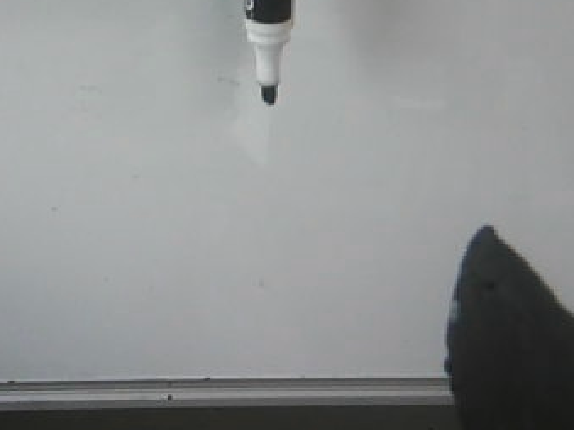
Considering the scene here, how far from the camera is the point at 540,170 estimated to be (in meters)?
0.321

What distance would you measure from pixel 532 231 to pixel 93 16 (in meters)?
0.192

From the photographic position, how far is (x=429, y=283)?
35.5cm

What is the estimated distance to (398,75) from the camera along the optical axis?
0.285m

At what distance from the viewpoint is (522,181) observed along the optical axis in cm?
32.4

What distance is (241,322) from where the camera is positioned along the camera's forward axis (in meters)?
0.359

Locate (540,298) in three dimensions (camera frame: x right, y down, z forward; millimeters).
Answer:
(29, 9, 102)

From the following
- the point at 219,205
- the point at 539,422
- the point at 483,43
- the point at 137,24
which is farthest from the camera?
the point at 219,205

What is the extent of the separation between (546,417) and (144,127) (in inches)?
8.43

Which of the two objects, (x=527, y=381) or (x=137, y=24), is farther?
(x=137, y=24)

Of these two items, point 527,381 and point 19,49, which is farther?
point 19,49

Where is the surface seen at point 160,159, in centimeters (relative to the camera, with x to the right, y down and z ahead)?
(-4.6, -2.0, 29.7)

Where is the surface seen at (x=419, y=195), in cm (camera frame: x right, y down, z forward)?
(5.0, -0.8, 32.2)

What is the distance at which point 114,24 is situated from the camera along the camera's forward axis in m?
0.259

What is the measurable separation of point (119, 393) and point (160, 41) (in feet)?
0.589

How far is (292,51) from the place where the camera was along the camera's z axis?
274 mm

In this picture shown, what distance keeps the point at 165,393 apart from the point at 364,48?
0.189 m

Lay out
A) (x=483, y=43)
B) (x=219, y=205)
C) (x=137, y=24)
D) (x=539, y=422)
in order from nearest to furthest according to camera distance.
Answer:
(x=539, y=422), (x=137, y=24), (x=483, y=43), (x=219, y=205)

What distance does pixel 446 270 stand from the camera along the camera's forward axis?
351 mm

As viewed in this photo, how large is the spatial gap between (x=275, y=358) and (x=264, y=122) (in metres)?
0.127

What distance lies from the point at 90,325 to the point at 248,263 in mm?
74

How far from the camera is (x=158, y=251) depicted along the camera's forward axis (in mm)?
327

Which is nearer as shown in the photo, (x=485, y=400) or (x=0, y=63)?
(x=485, y=400)
